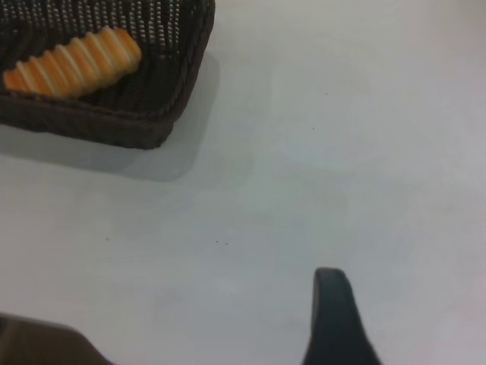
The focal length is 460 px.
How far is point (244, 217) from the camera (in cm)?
46.9
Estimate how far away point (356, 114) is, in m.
0.55
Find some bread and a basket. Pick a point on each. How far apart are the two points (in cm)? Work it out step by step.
Bread: at (77, 68), depth ≈ 48.2 cm
Basket: at (159, 83), depth ≈ 53.9 cm
Gap in the image plane ≈ 7.6 cm
Depth gap = 53.9 − 48.2 = 5.7 cm
Straight-line distance = √(gap in the image plane² + depth gap²) = √(7.6² + 5.7²) = 9.5 cm
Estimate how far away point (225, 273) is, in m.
0.44
